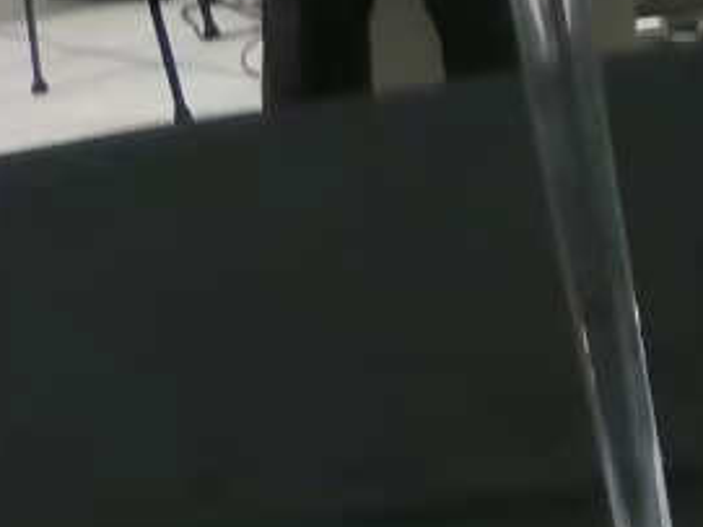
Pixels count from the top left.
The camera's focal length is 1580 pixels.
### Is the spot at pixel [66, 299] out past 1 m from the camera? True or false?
false

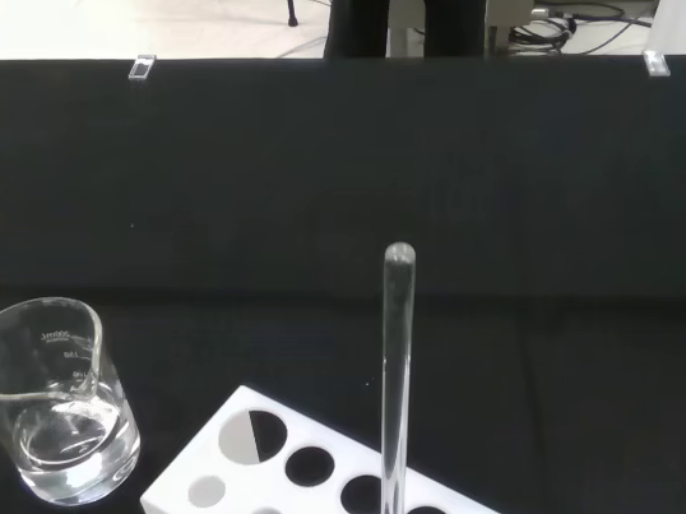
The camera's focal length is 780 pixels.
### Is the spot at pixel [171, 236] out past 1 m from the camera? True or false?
false

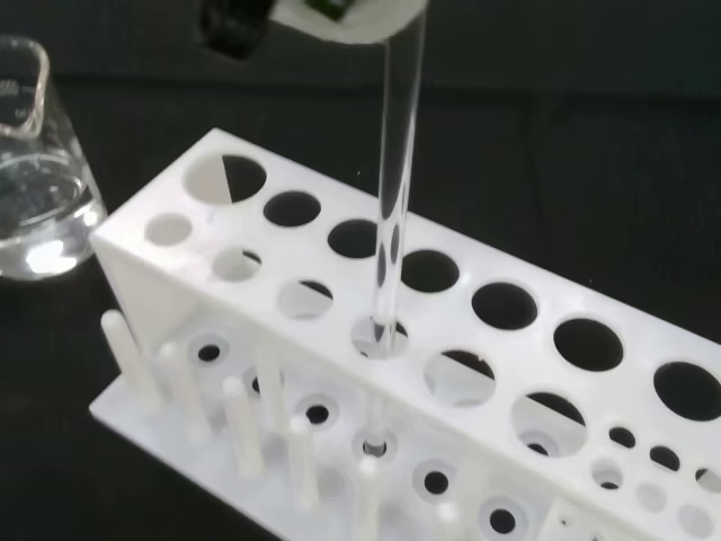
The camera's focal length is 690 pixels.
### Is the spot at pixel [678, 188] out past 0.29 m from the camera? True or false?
true

